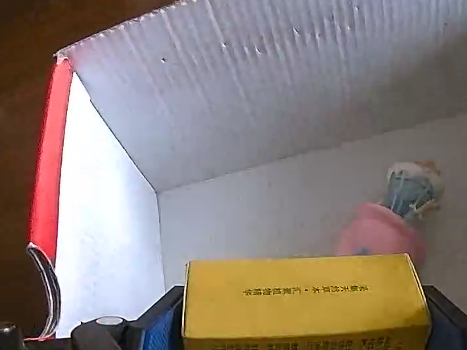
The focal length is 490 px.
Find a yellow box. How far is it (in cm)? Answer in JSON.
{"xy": [267, 325], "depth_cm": 12.3}
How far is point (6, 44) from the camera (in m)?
1.320
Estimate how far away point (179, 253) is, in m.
0.243
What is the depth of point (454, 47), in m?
0.219
